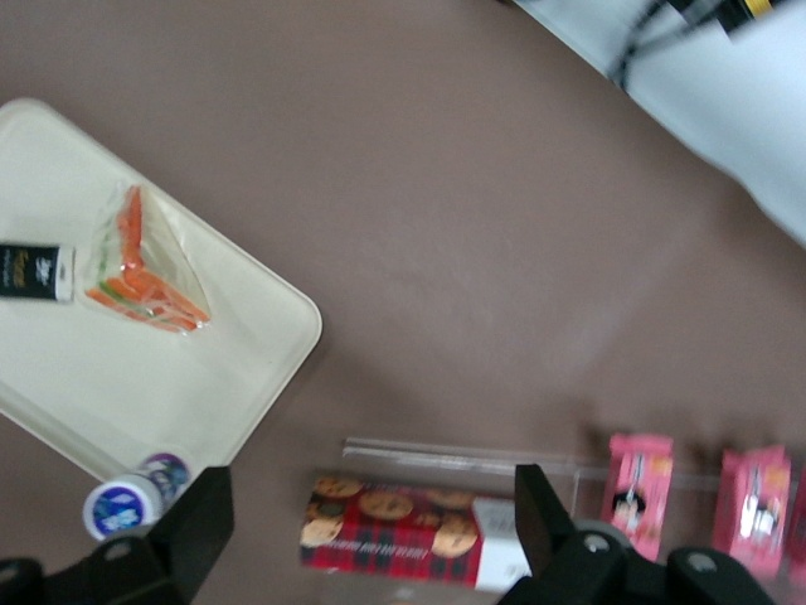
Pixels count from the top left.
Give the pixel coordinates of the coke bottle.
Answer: not in view
